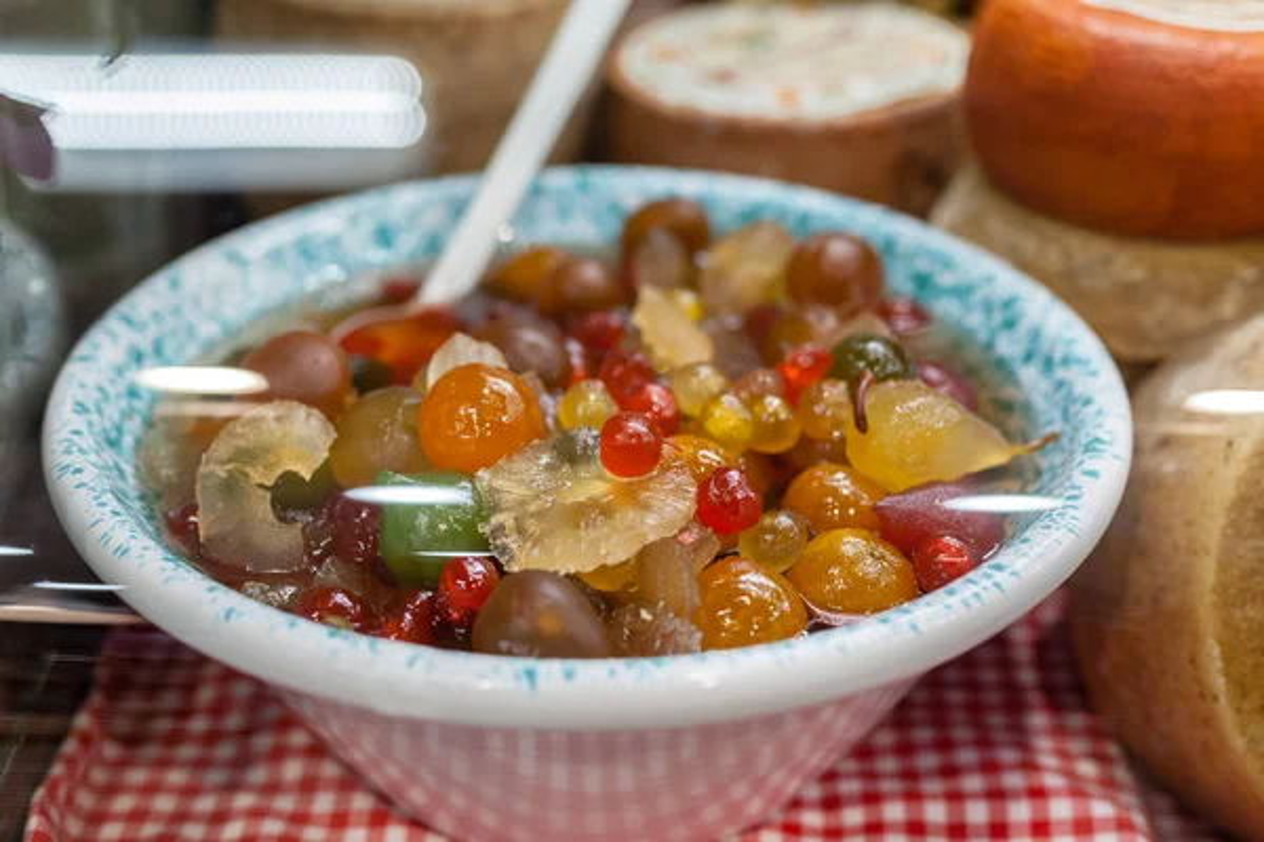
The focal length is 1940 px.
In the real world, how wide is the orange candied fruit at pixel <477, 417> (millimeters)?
39mm
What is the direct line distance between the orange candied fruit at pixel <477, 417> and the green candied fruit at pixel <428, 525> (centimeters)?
3.8cm
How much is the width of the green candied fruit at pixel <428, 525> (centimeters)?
3.7cm
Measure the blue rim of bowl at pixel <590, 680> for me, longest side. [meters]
0.283m
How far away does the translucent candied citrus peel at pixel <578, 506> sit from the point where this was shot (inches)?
23.0in
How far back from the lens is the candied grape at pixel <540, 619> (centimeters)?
55.3cm
